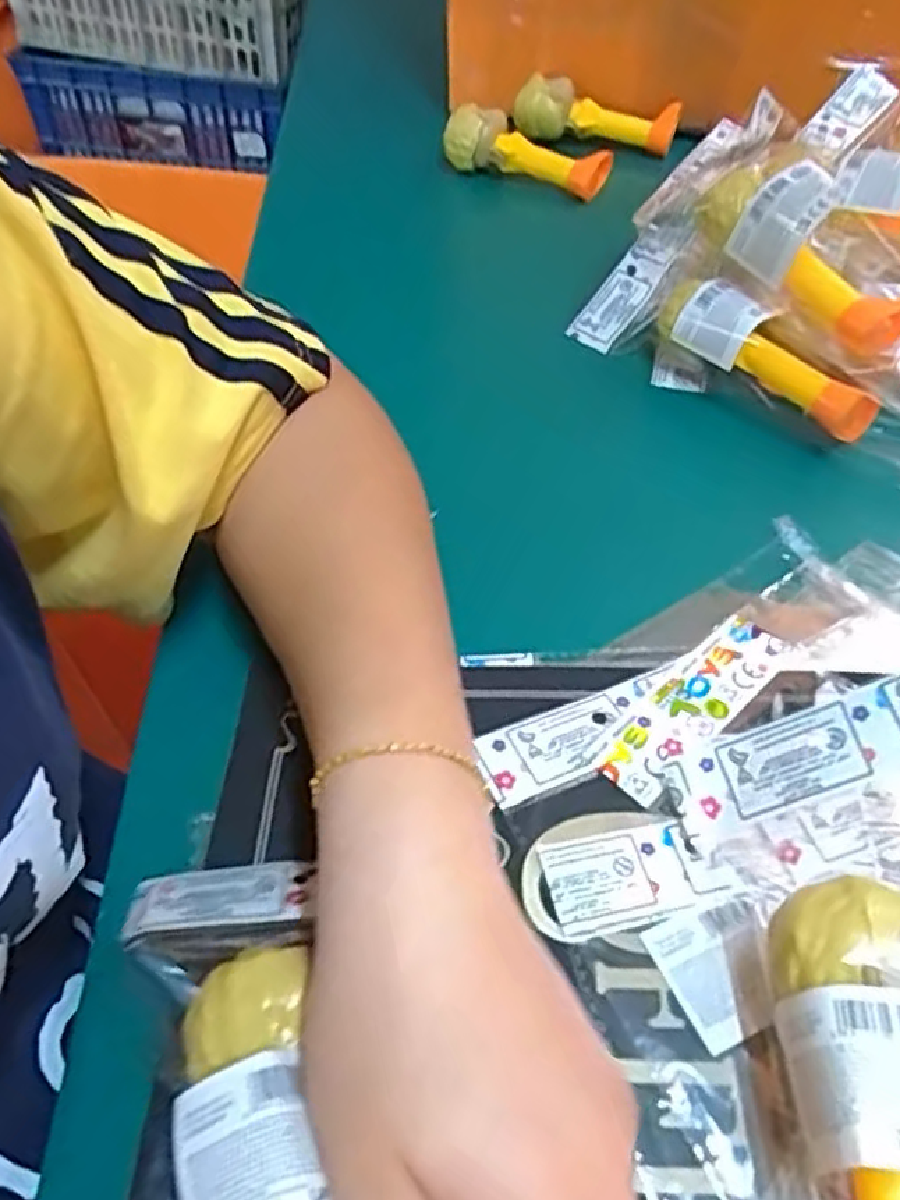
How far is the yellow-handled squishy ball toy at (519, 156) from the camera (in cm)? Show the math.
Opposite edges: (443, 131), (610, 172)
Actual span ≈ 12.4 cm
Span in pixels = √((610 - 443)² + (172 - 131)²) = 172 px
Focal length ≈ 900 px
Depth = focal length · actual span / span in pixels = 900 · 12.4 / 172 = 64.9 cm
